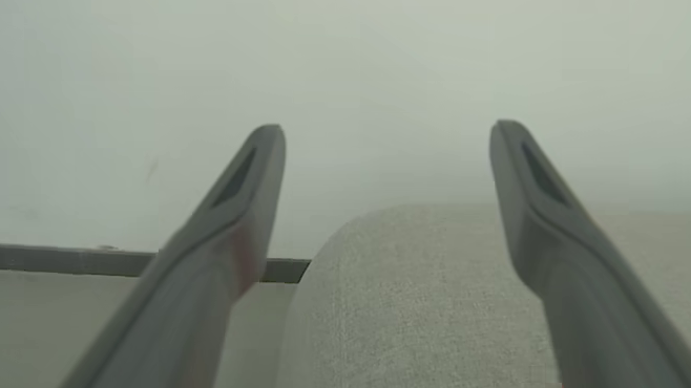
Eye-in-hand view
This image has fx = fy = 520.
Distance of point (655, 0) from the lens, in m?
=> around 0.587 metres
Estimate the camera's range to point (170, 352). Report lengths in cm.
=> around 6.8 centimetres
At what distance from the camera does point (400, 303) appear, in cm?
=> around 35.6 centimetres
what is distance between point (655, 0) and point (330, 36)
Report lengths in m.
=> around 0.390 metres
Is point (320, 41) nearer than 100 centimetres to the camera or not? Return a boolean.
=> true
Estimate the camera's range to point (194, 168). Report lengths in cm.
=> around 72.2 centimetres
